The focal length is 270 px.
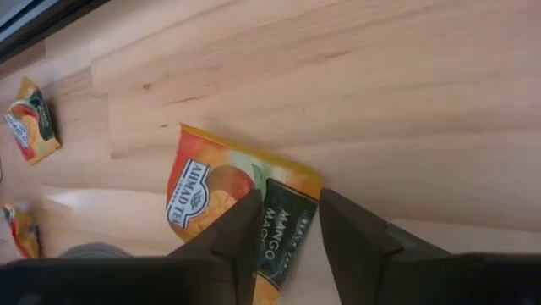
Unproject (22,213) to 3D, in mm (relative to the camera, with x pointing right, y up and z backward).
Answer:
(-232, -56, -256)

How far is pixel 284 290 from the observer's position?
0.400ft

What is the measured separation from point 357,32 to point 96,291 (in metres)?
0.106

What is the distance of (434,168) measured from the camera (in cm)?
9.0

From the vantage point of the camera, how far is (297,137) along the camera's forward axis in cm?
11.6

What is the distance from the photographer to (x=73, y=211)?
0.743ft

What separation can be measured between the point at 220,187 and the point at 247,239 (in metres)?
0.059

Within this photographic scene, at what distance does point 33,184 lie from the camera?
0.883 feet

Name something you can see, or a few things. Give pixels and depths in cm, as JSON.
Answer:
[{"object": "orange-red tea sachet", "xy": [228, 181], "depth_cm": 12.4}]

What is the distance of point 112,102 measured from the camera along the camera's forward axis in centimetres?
18.8

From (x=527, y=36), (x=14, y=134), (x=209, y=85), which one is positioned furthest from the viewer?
(x=14, y=134)

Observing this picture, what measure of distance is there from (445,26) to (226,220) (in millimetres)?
90

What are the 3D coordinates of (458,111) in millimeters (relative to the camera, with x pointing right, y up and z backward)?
(60, 13, -85)

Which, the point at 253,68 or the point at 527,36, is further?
the point at 253,68

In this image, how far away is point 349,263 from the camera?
0.080 meters

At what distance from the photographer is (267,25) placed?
0.396 ft

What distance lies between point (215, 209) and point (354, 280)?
69 mm

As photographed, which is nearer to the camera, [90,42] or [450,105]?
[450,105]
